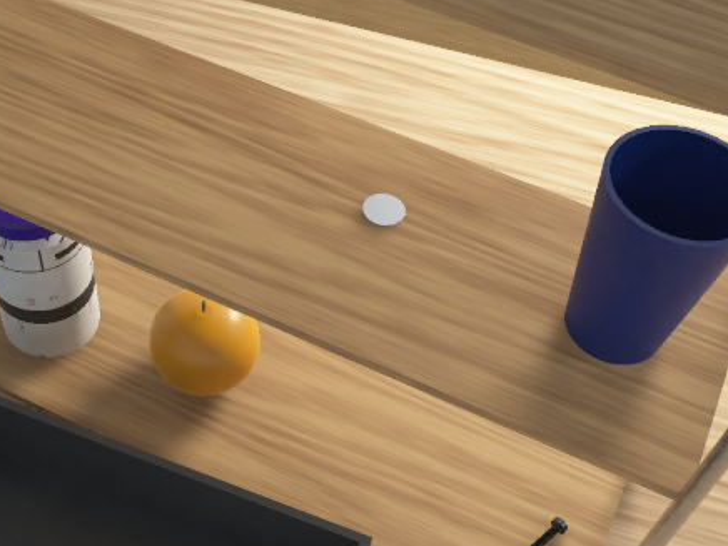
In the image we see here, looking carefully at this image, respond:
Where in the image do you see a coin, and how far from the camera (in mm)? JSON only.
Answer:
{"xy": [383, 211], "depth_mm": 590}

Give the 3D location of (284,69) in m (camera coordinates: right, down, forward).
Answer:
(-0.072, -0.184, 0.989)

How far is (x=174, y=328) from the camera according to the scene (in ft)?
2.327

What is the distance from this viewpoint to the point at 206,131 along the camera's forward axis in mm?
617

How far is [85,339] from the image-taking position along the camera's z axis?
0.761 metres

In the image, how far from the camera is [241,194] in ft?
1.933

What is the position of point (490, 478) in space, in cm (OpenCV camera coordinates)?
(8.6, 14.1, 73.9)

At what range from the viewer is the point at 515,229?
595 millimetres

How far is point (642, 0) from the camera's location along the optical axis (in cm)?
37.4

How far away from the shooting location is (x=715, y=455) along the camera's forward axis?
46.7 cm

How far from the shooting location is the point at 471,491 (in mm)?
731
